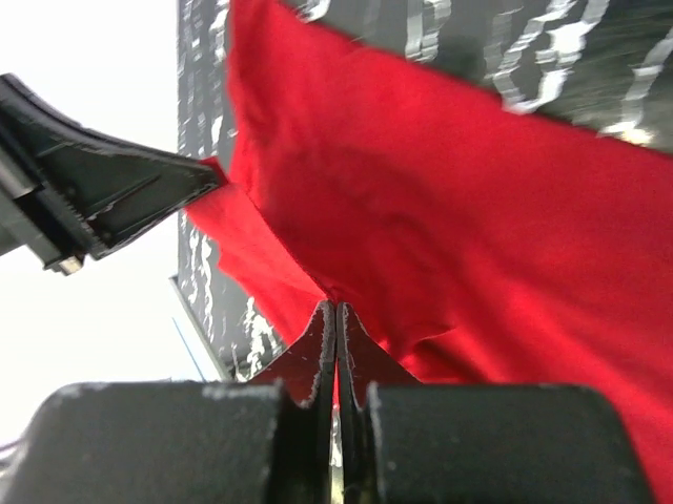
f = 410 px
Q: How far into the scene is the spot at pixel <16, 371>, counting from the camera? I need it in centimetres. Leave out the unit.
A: 63.7
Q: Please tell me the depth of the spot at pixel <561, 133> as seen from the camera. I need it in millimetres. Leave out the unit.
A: 148
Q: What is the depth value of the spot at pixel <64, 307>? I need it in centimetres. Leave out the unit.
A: 61.6
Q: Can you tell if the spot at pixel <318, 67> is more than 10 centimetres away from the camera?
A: yes
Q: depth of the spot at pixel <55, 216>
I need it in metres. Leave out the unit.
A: 0.219
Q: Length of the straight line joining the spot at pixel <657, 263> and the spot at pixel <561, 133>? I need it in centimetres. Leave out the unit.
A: 5.5
